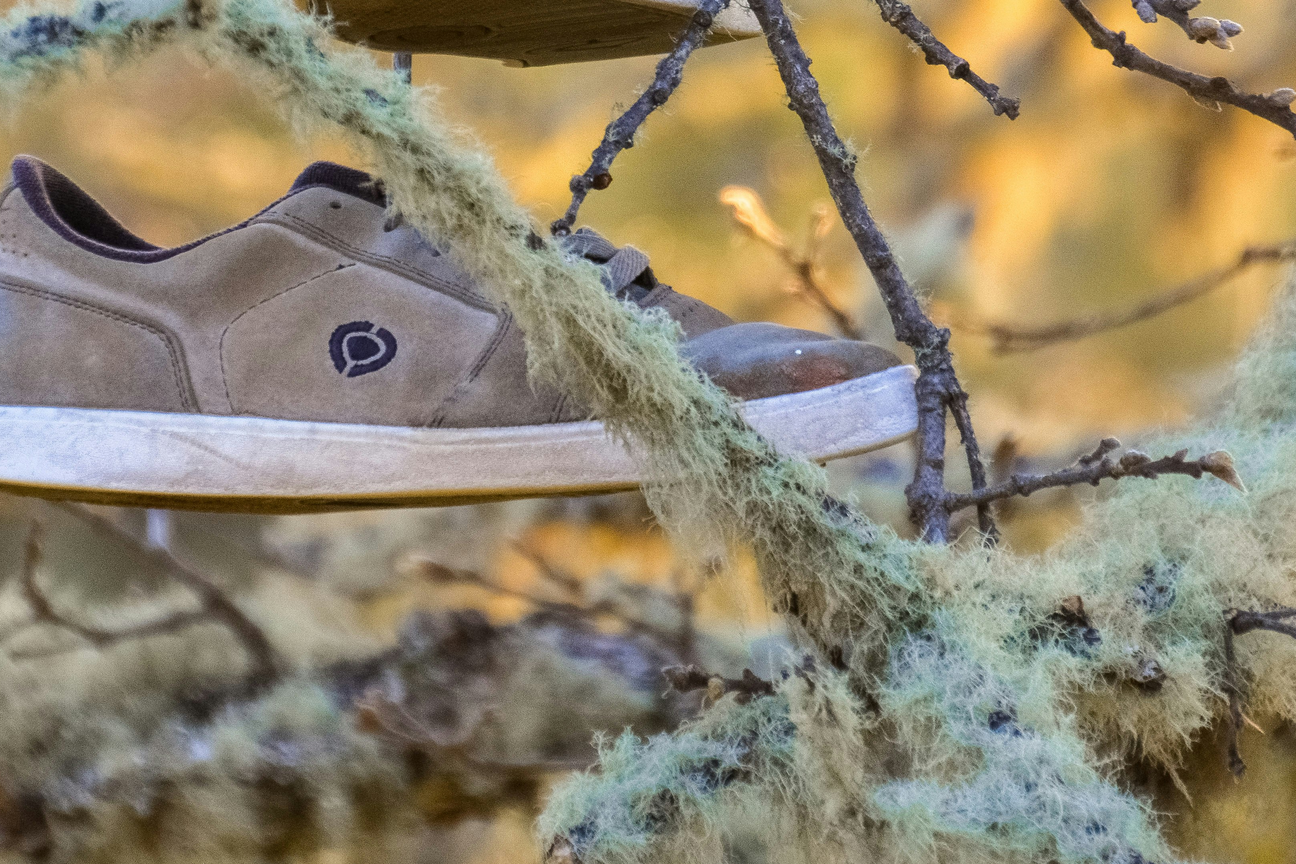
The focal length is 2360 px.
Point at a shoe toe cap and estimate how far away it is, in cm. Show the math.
Location: (781, 360)
Edges: (687, 358), (902, 362)
Apparent span = √((902 - 687)² + (362 - 358)²) = 215 px
Physical span ≈ 6.8 cm
Distance from the camera = focal length × physical span / apparent span = 2360 × 6.8 / 215 = 74.6 cm
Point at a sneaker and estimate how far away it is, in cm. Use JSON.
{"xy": [323, 366], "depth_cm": 74.2}
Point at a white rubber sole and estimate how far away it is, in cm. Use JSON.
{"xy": [363, 454], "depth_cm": 72.9}
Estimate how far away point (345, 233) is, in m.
0.760
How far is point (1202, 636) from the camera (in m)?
0.777
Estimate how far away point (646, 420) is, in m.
0.667
